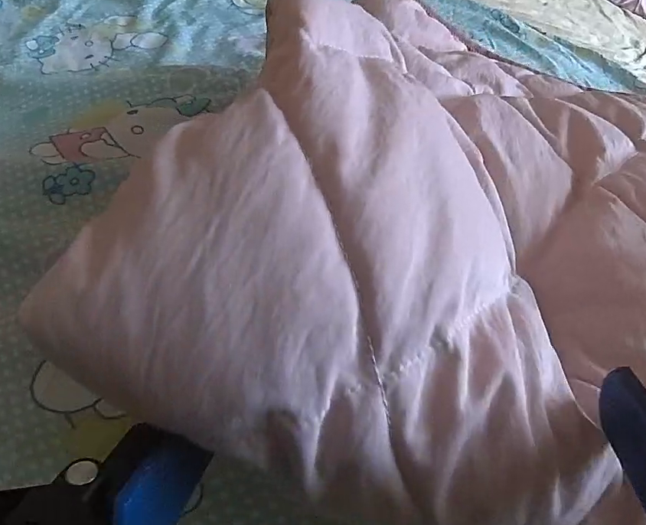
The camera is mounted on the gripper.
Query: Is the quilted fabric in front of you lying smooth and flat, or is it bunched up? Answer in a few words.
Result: Bunched up and puffy
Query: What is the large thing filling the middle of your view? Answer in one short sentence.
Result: It is a padded, quilted piece of fabric, like a puffy garment or quilt.
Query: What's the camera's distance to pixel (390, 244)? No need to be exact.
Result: Depth: 10 cm.
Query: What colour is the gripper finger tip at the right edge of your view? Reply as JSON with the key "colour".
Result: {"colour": "blue"}
